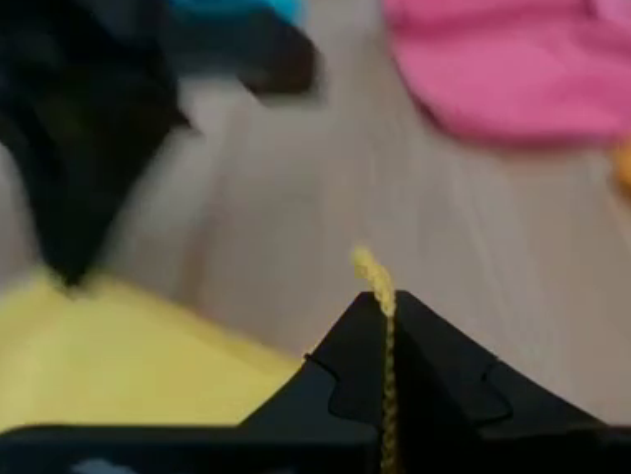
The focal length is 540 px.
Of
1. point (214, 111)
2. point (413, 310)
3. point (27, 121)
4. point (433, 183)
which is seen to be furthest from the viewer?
point (214, 111)

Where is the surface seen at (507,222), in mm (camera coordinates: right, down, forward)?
(88, -7, 244)

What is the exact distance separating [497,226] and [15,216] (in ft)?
0.713

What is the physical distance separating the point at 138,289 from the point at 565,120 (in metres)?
0.240

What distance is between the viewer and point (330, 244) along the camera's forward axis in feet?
0.764

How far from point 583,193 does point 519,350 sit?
4.25 inches

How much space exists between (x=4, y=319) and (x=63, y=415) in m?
0.051

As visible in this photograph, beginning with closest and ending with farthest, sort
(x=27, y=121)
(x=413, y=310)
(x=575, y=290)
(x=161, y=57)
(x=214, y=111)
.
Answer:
(x=413, y=310) → (x=161, y=57) → (x=27, y=121) → (x=575, y=290) → (x=214, y=111)

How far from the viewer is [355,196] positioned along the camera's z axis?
0.256 metres

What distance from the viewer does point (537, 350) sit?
0.195 meters

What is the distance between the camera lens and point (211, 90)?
0.326m

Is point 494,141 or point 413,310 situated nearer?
point 413,310

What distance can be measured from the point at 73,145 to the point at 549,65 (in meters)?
0.293

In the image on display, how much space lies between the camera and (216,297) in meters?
0.211

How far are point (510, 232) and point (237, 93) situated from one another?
0.180 meters

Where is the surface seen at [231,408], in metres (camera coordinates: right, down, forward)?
(-0.027, 0.054, 0.173)

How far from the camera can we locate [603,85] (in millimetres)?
322

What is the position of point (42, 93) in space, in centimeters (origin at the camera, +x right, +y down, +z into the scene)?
(-9.4, -4.9, 18.5)

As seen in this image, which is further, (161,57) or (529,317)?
(529,317)

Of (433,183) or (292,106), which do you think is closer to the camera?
(433,183)

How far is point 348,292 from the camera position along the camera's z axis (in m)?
0.214

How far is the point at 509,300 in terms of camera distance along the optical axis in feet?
0.696

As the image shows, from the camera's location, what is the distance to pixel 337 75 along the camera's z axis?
341 millimetres
